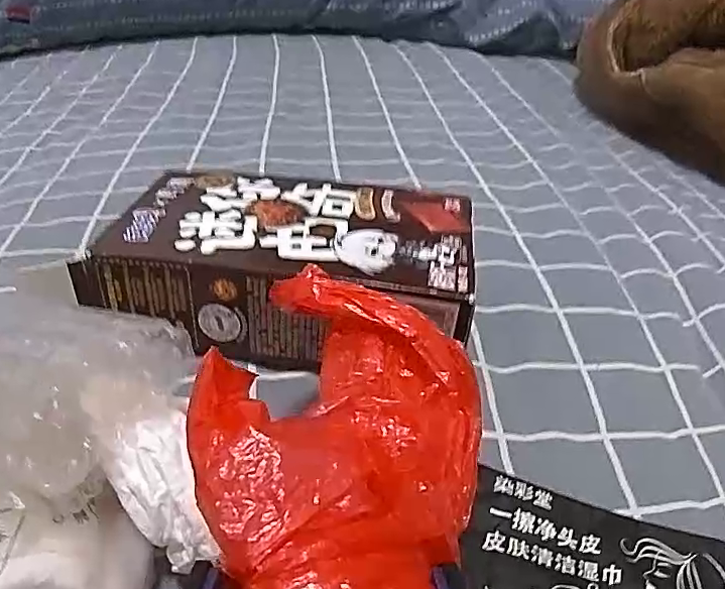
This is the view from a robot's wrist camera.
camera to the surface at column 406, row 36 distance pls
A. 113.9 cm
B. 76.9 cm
B.

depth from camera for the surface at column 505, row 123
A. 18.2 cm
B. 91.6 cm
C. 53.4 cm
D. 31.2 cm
C.

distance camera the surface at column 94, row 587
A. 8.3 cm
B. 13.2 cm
B.

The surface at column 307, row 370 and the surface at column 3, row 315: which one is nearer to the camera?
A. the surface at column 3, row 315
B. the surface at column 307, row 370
A.

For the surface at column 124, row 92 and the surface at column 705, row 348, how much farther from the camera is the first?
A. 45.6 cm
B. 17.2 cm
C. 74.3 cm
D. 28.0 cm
D.

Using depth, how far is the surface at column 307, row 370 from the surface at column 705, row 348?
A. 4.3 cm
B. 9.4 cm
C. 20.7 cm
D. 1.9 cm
C.

